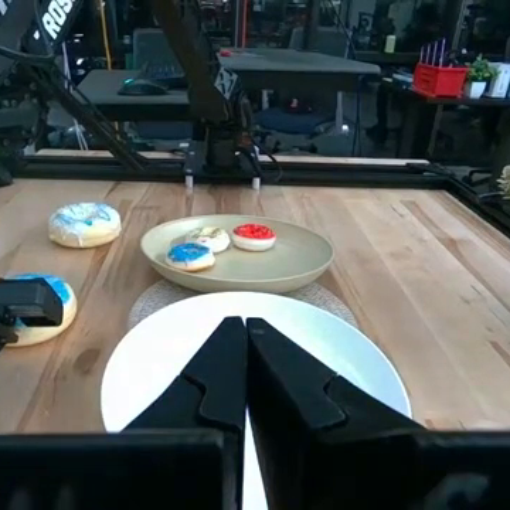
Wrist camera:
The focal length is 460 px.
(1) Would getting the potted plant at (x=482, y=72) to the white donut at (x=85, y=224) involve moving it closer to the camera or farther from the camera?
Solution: closer
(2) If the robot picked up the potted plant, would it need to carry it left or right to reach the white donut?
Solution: left
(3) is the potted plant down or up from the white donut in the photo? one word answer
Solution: up
